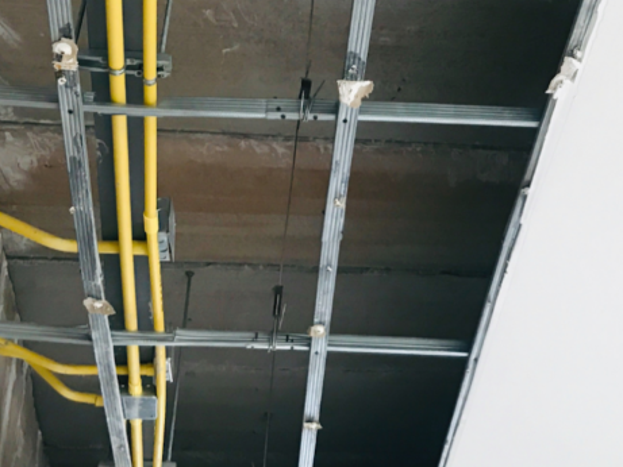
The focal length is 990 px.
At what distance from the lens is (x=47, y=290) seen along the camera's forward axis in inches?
143

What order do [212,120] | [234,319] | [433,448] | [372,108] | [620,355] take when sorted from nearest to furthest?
1. [372,108]
2. [620,355]
3. [212,120]
4. [234,319]
5. [433,448]

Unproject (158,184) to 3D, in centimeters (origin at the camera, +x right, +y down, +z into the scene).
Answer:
(-47, -16, 317)

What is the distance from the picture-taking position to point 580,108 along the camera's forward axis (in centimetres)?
196

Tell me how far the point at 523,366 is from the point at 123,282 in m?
1.03

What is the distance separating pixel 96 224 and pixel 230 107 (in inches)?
23.6

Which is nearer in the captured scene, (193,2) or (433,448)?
(193,2)

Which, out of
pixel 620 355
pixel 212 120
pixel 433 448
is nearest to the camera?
pixel 620 355

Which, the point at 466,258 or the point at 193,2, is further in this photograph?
the point at 466,258

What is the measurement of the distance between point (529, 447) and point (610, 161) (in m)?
1.06

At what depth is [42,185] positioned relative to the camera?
3.21 meters

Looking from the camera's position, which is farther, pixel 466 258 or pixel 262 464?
pixel 262 464

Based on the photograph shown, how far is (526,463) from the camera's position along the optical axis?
112 inches

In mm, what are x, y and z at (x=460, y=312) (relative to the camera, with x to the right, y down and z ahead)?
(535, 284, 3548)

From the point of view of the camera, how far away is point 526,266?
228cm

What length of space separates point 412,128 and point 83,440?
245 centimetres

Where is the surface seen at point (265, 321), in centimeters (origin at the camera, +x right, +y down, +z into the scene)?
(-16, 32, 368)

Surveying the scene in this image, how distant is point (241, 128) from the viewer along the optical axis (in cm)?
297

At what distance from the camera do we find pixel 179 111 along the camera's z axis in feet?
6.78

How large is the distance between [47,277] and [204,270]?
55 centimetres

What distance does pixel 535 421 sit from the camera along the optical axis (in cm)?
269

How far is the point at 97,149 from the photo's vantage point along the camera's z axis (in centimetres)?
230

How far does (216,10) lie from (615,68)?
1.18 m
